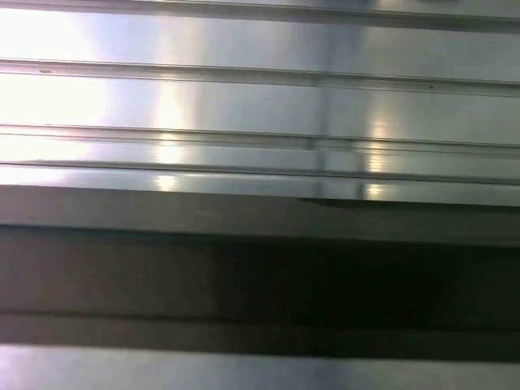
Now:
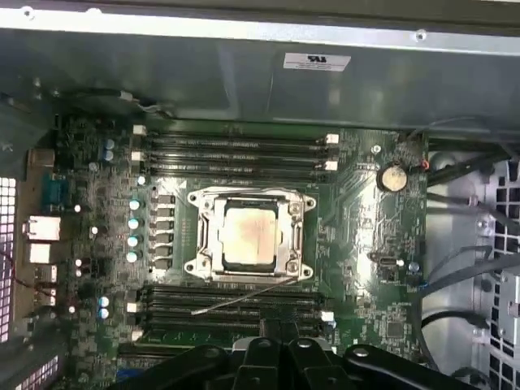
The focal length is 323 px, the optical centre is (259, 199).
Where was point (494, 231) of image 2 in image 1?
out of view
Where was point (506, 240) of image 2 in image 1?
out of view
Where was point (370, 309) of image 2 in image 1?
out of view
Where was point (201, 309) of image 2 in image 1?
out of view
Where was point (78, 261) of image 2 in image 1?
out of view
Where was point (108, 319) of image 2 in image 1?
out of view
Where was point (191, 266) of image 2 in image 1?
out of view
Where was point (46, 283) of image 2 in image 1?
out of view
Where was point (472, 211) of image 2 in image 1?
out of view
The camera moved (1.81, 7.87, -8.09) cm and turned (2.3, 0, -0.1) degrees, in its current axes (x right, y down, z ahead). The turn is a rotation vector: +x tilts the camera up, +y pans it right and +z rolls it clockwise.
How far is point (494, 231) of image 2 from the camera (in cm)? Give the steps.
In image 1: out of view, so can't triangulate
Depth by eye ≈ 27.4 cm
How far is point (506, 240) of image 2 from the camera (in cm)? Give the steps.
In image 1: out of view, so can't triangulate
Depth by eye ≈ 26.0 cm
